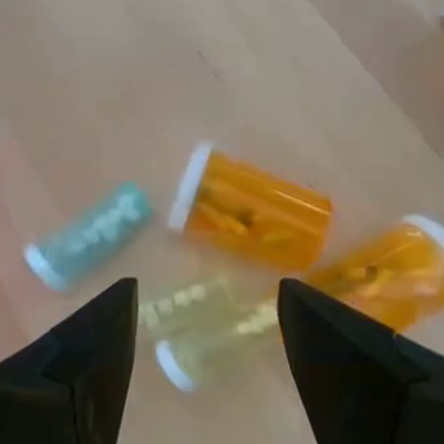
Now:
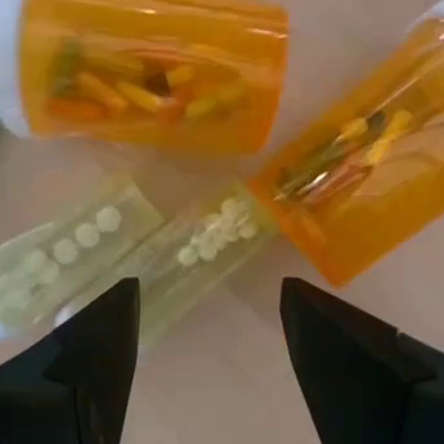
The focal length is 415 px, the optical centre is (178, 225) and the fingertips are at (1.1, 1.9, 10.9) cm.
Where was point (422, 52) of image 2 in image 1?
[398, 238]
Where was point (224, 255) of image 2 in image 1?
[268, 332]
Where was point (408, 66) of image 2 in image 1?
[390, 244]
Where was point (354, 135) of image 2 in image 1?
[358, 277]
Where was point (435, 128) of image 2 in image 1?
[400, 278]
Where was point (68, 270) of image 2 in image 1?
[166, 318]
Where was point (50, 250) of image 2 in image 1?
[157, 303]
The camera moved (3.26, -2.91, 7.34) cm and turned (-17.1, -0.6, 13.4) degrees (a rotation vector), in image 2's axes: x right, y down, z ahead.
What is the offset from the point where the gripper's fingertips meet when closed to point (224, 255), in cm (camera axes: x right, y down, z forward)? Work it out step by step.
In image 1: (268, 332)
Lens distortion: small
With the camera's turn undone = (268, 332) rotated by (17.1, 0.6, -13.4) degrees = (278, 183)
Disparity in y = 183 - 255 = -72 px
Pixels from centre = 183 - 225 = -42 px
Depth = (focal length · move down - pixels from centre · move ahead) / disparity = (415 · (-2.91) - (-42) · 7.34) / (-72) = (-1207.65 - (-308.28)) / (-72) = -899.37 / (-72) = 12.5 cm
Right of the camera = (x - centre x) · depth / focal length = (224 - 178) · 12.5 / 415 = 1.4 cm
Down from the camera = (y - centre y) · depth / focal length = (255 - 225) · 12.5 / 415 = 0.9 cm
Offset = (right, down, depth) - fingertips = (1.4, 0.9, 12.5) - (1.1, 1.9, 10.9) = (0.3, -1.0, 1.6) cm
Would the fingertips close on that exact spot? no
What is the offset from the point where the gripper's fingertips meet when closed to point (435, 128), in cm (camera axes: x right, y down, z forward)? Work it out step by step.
In image 1: (400, 278)
Lens distortion: small
With the camera's turn undone = (400, 278) rotated by (17.1, 0.6, -13.4) degrees = (403, 99)
Disparity in x = 403 - 435 = -32 px
Pixels from centre = 403 - 178 = 225 px
Depth = (focal length · move right - pixels from centre · move ahead) / disparity = (415 · 3.26 - 225 · 7.34) / (-32) = (1352.9 - 1651.5) / (-32) = -298.6 / (-32) = 9.3 cm
Right of the camera = (x - centre x) · depth / focal length = (435 - 178) · 9.3 / 415 = 5.8 cm
Down from the camera = (y - centre y) · depth / focal length = (128 - 225) · 9.3 / 415 = -2.2 cm
Offset = (right, down, depth) - fingertips = (5.8, -2.2, 9.3) - (1.1, 1.9, 10.9) = (4.7, -4.1, -1.6) cm
Would the fingertips close on that exact spot? no
